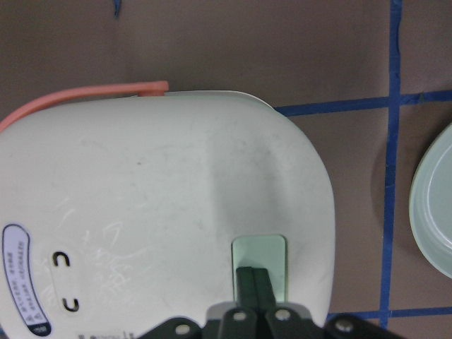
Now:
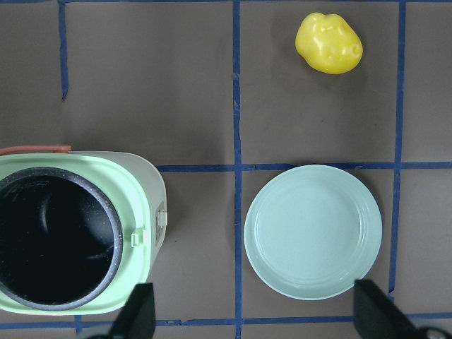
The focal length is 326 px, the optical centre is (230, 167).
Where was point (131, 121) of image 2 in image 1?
[225, 39]
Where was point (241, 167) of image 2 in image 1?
[399, 100]
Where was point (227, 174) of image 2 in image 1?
[377, 112]
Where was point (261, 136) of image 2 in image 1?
[435, 46]
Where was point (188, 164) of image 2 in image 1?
[315, 101]
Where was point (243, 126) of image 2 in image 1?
[405, 32]
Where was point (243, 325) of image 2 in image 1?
[390, 319]
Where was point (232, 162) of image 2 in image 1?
[385, 93]
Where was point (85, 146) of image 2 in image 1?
hidden
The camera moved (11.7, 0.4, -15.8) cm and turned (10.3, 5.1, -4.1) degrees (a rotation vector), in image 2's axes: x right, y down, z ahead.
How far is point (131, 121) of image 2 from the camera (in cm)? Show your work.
In image 1: (225, 39)
Lens distortion: small
Corrected for the turn = (225, 39) rotated by (-10.3, -5.1, 4.1) degrees = (204, 101)
Shift in x = 204 - 131 = 73 px
Pixels from centre = 204 - 230 = -26 px
Depth = (focal length × move right - pixels from centre × move ahead) / shift = (326 × 11.7 - (-26) × (-15.8)) / 73 = (3814.2 - 410.8) / 73 = 3403.4 / 73 = 46.6 cm
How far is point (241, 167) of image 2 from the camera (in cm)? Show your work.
In image 1: (399, 100)
Lens distortion: small
Corrected for the turn = (399, 100) rotated by (-10.3, -5.1, 4.1) degrees = (363, 171)
Shift in x = 363 - 241 = 122 px
Pixels from centre = 363 - 230 = 133 px
Depth = (focal length × move right - pixels from centre × move ahead) / shift = (326 × 11.7 - 133 × (-15.8)) / 122 = (3814.2 - (-2101.4)) / 122 = 5915.6 / 122 = 48.5 cm
